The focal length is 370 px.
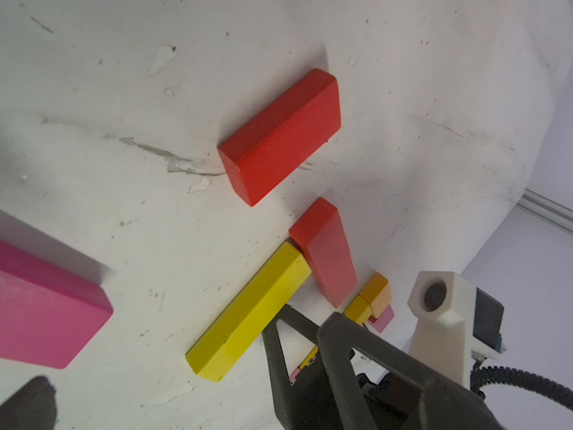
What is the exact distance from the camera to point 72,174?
0.114 meters

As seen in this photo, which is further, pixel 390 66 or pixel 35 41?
pixel 390 66

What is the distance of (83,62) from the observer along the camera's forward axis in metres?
0.099

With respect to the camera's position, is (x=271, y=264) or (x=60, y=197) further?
(x=271, y=264)

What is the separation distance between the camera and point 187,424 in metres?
0.270

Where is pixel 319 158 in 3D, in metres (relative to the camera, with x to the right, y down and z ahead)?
(0.017, -0.031, 0.213)

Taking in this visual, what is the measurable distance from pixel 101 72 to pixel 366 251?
0.912 ft

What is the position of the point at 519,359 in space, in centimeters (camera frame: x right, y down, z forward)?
(42.8, 24.8, 76.6)

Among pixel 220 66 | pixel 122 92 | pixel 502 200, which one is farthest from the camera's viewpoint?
pixel 502 200

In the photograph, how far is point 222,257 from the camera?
196 millimetres

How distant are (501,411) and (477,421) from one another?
80.3cm

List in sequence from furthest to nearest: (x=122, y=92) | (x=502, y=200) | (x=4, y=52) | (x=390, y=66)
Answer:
(x=502, y=200)
(x=390, y=66)
(x=122, y=92)
(x=4, y=52)

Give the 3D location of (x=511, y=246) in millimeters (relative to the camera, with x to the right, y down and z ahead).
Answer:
(456, 57, 830)

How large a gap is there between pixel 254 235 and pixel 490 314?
16.2 cm

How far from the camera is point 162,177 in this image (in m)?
0.141

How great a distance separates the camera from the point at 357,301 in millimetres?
390

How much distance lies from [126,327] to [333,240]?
0.439 ft

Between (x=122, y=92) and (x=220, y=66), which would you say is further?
(x=220, y=66)

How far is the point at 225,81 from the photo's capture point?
0.456 feet

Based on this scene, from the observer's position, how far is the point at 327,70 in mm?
179

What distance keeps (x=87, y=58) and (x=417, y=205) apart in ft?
1.098

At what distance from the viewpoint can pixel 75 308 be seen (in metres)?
0.124

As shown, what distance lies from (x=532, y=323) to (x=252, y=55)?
83.3 centimetres
